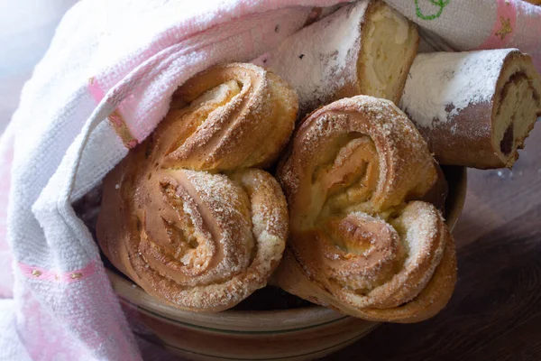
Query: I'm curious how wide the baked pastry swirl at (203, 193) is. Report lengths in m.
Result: Around 0.081m.
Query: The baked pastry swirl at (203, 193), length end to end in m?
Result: Around 0.115m.
